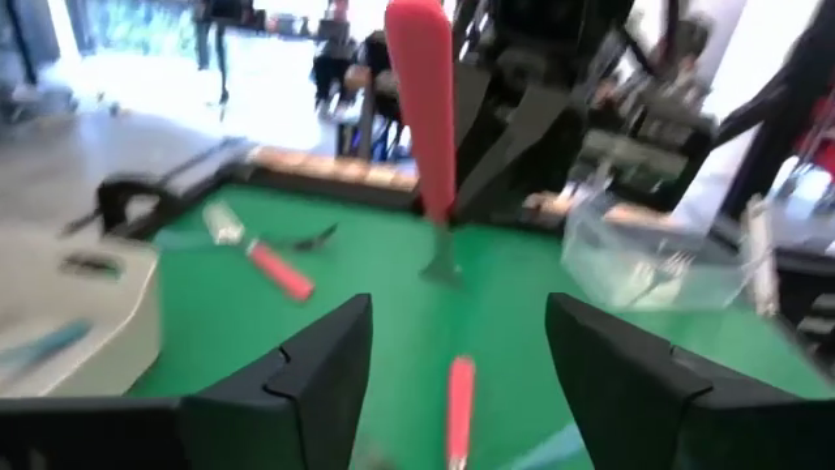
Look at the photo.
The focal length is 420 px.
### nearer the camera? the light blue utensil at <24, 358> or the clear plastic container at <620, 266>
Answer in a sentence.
Of the light blue utensil at <24, 358> and the clear plastic container at <620, 266>, the shallower in depth is the light blue utensil.

